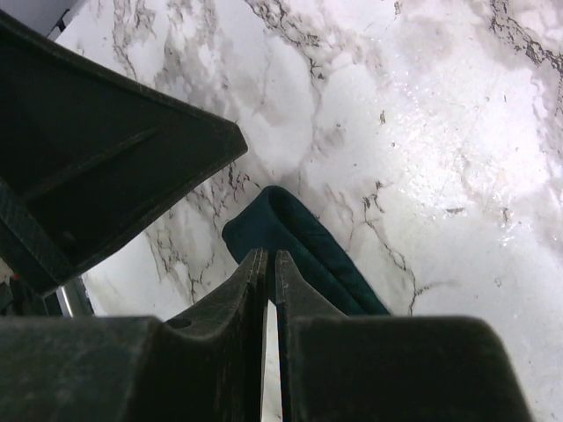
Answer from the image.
How far off is the spot at pixel (436,188) from whoever took this picture?
around 15.7 centimeters
What is the depth value of the spot at pixel (237,79)?
around 20.5 centimeters
Where along the depth axis is the spot at pixel (220,28), counting from the camera?
around 21.2 centimeters
